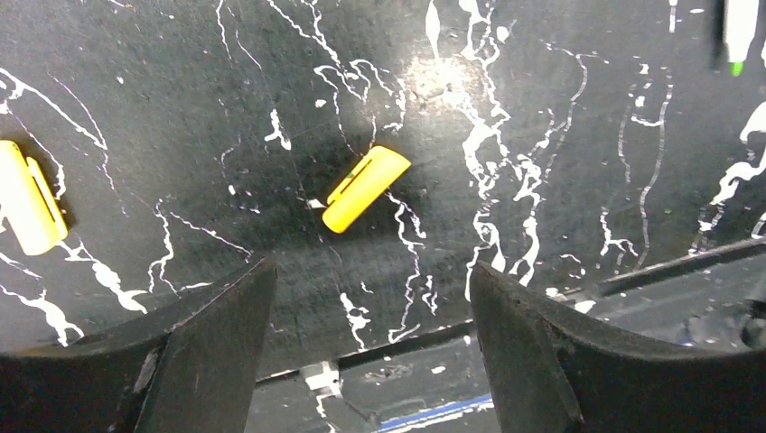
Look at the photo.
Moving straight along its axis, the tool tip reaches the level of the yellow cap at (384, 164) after 3.6cm.
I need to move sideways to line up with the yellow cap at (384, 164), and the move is 0.5cm to the right.
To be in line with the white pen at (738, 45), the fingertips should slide 14.8cm to the right.
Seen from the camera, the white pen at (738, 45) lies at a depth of 15.7cm.
